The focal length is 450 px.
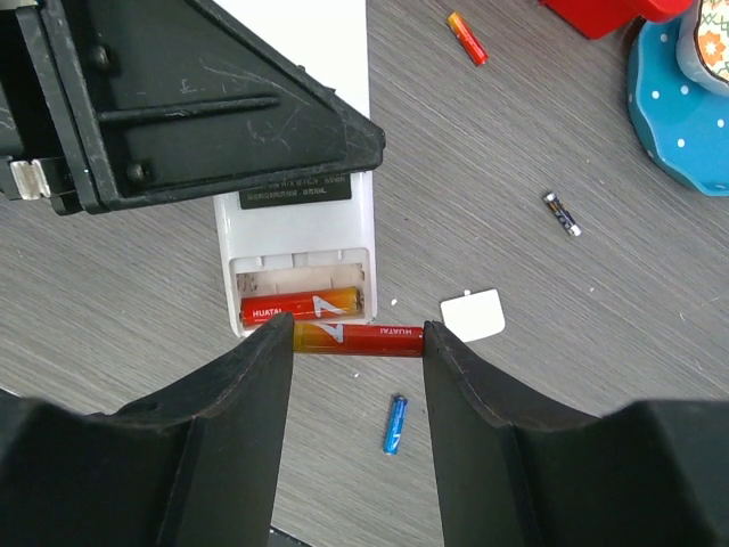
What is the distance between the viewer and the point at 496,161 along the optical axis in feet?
1.162

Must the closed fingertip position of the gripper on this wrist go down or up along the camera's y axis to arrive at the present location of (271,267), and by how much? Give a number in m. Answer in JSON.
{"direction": "up", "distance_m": 0.020}

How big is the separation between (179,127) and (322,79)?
1.78 inches

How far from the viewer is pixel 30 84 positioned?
0.362 ft

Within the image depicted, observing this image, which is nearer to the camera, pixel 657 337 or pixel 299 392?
pixel 299 392

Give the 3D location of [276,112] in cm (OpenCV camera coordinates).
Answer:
(-2.6, -4.7, 12.9)

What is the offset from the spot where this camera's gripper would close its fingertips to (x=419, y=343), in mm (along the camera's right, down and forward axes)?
(20, 5, -6)

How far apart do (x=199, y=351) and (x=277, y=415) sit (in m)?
0.218

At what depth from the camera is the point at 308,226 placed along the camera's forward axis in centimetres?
15.1

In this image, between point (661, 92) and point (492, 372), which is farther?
point (661, 92)

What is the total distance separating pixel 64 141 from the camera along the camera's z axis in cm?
11.3

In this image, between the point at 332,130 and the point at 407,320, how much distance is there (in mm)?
228

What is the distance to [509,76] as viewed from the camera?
1.163 feet

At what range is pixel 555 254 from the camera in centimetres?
36.7

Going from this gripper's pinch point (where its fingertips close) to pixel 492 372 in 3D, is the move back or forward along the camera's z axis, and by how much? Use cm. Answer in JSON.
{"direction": "back", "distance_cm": 5.4}

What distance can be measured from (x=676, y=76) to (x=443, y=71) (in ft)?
0.669

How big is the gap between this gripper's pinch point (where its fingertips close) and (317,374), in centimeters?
19.3

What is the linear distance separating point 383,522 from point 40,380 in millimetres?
266

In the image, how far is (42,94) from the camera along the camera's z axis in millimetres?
114

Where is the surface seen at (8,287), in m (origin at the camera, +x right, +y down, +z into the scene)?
(-0.234, 0.010, 0.289)

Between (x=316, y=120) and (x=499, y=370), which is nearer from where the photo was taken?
(x=499, y=370)

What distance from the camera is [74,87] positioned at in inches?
4.33

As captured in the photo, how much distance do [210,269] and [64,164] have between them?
20.2 cm

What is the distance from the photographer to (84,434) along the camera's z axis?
1.66 inches

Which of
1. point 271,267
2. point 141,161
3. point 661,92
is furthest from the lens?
point 661,92

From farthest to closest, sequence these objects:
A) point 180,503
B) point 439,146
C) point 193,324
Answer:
point 439,146
point 193,324
point 180,503

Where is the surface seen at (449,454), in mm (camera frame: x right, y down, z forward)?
(19, 41, 100)
